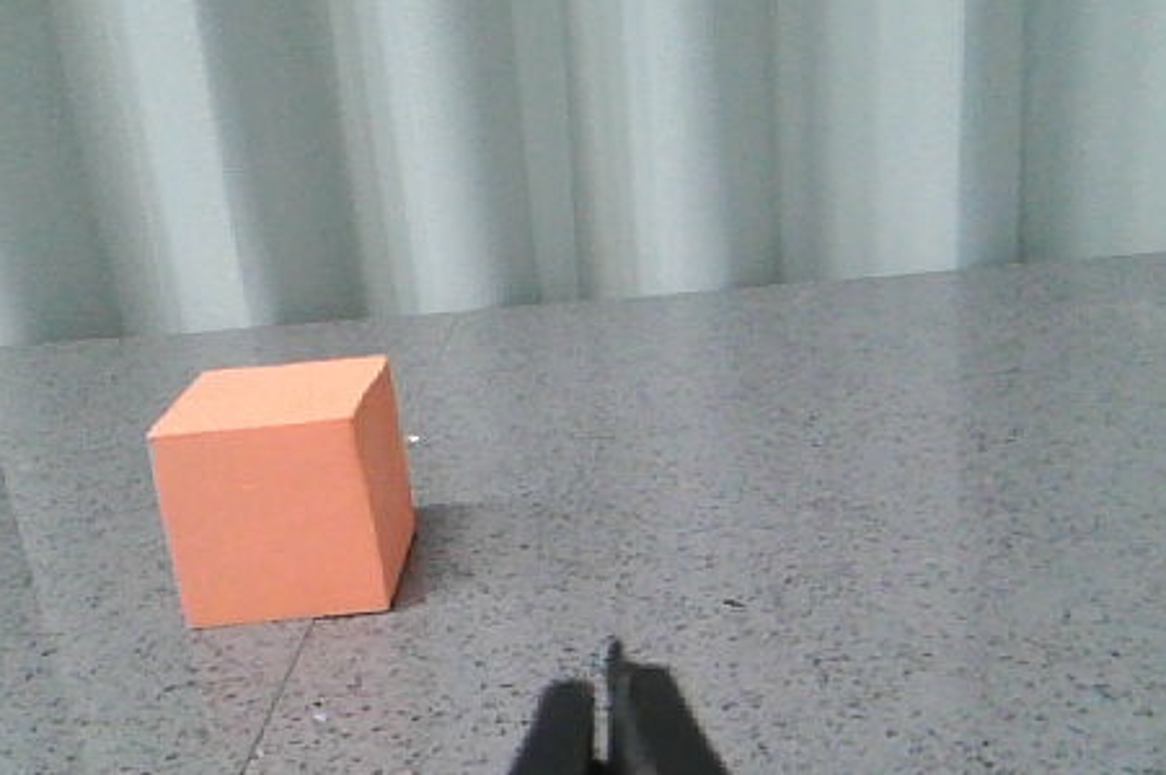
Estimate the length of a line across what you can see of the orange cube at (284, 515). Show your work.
Real size ≈ 8.4 cm
Endpoints: (271, 364), (294, 618)
Apparent size = √((294 - 271)² + (618 - 364)²) = 255 px
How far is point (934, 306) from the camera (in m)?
0.633
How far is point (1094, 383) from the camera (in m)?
0.509
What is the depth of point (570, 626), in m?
0.359
